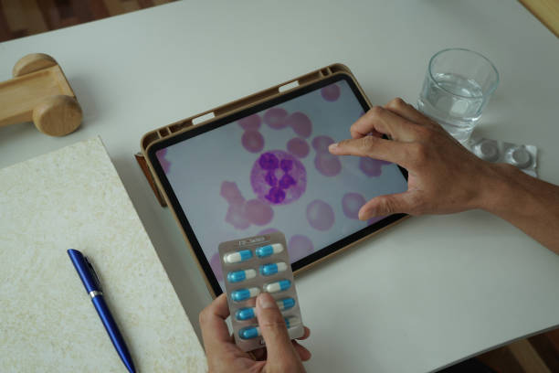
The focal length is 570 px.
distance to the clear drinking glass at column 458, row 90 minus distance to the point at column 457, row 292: 3.8 inches
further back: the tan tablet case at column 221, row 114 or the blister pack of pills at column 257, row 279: the tan tablet case
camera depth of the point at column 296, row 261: 22.1 inches
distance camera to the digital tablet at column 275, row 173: 23.5 inches
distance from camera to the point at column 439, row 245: 23.2 inches
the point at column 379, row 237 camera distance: 23.3 inches
